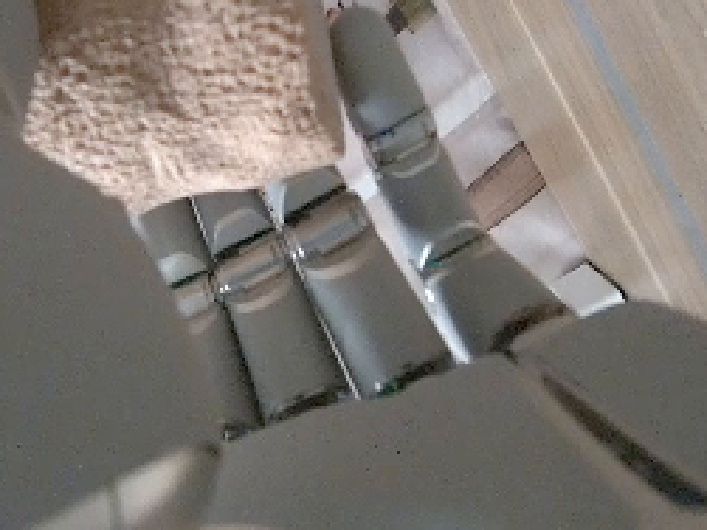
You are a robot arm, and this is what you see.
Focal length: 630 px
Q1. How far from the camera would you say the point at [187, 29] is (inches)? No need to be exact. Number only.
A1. 4

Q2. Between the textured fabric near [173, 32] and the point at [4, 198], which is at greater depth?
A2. textured fabric near [173, 32]

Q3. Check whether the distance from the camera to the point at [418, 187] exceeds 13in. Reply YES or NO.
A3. NO

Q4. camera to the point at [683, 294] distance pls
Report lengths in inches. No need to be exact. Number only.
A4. 21

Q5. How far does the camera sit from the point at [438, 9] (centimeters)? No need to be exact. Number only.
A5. 63

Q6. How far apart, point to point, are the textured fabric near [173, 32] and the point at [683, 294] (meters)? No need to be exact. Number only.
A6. 0.50

